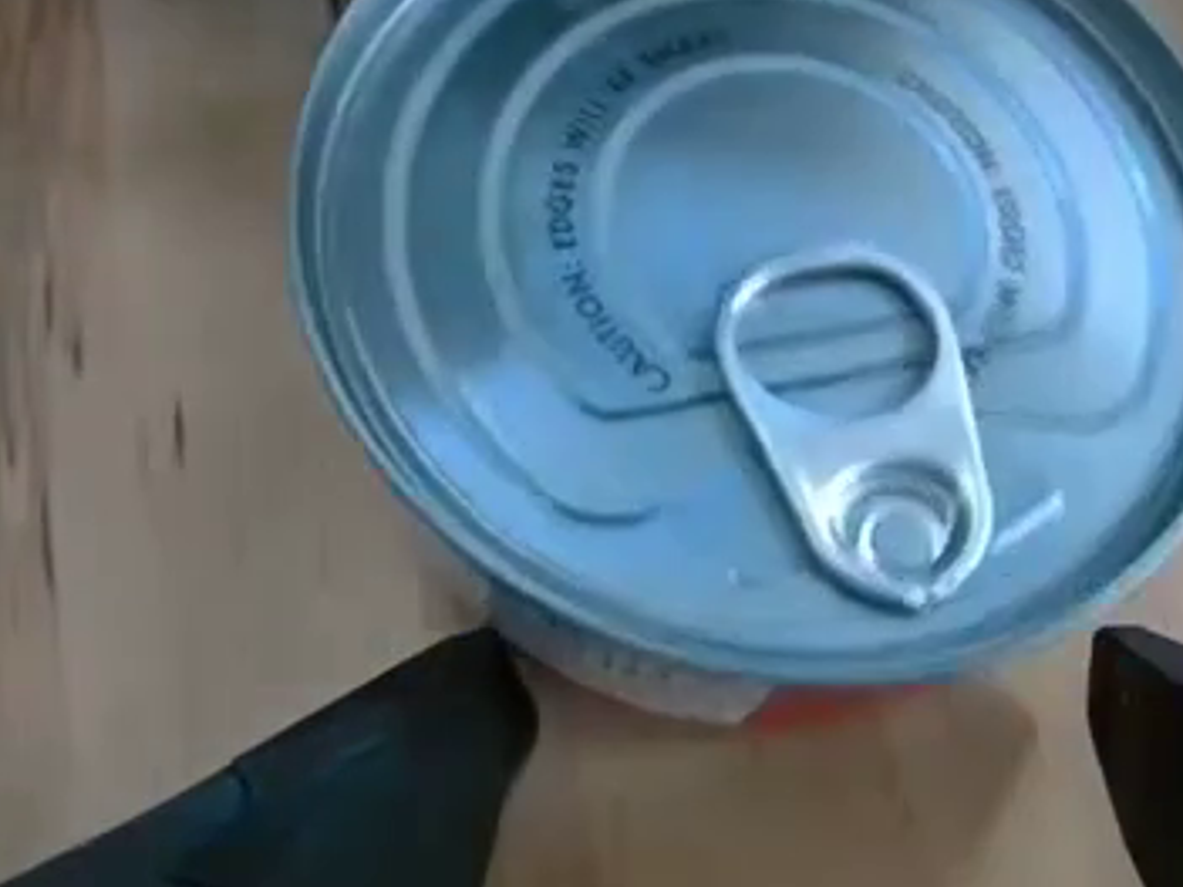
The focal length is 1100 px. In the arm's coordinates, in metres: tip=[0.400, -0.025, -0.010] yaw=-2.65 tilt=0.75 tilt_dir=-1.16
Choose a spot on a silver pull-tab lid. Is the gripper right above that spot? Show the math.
Silver pull-tab lid: at (877, 477)
Where the gripper would land: (816, 671)
Error right in the picture ≈ 0.000 m
Error up in the picture ≈ 0.009 m
Picture right, in the arm's axes = (cos(yaw), sin(yaw)) = (cos(-2.65), sin(-2.65)) = (-0.882, -0.472)
Picture up, in the arm's axes = (-sin(yaw), cos(yaw)) = (0.472, -0.882)
Move = error right * picture right + error up * picture up = 0.000 * (-0.882, -0.472) + 0.009 * (0.472, -0.882) = (0.004, -0.008) m
New position = tip + move = (0.400, -0.025) + (0.004, -0.008) = (0.404, -0.033) m
Length of the move = sqrt(0.004^2 + (-0.008)^2) = 0.009 m
Lined up (within 0.02 m)? 0.009 < 0.02, so yes
